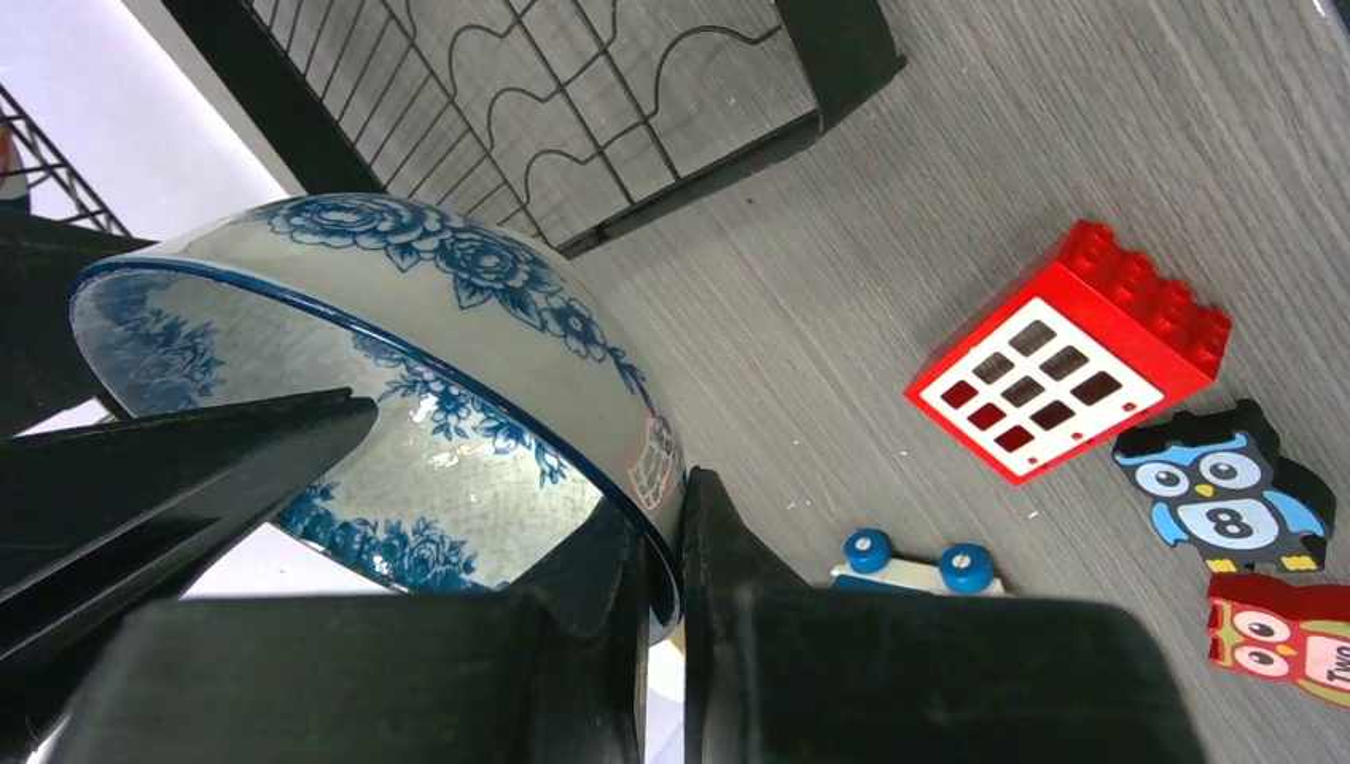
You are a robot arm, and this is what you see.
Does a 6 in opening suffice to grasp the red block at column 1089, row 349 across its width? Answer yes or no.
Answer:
Yes.
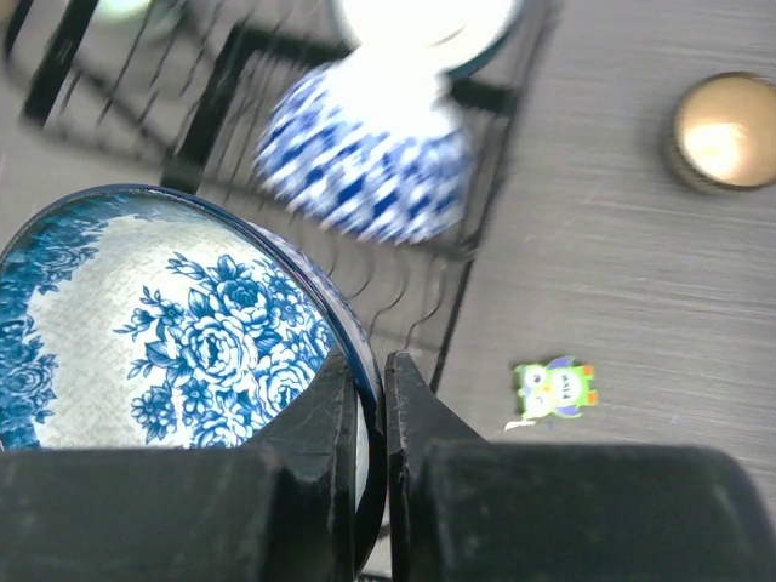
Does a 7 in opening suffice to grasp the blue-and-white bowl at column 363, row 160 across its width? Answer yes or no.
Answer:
Yes.
